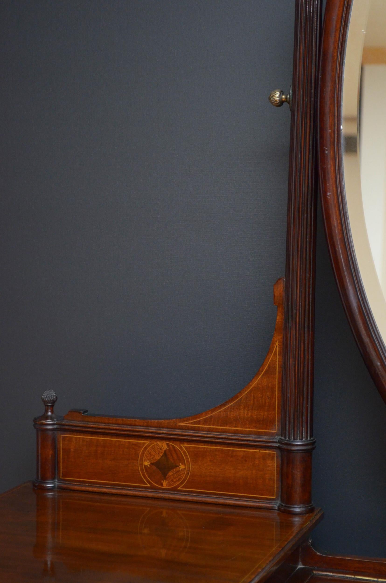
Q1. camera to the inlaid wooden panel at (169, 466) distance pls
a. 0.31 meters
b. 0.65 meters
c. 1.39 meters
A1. c

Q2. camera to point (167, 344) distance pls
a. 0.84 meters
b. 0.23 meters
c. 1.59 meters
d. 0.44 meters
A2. c

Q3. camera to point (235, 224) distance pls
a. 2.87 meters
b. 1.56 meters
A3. b

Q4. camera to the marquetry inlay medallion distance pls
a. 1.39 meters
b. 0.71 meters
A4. a

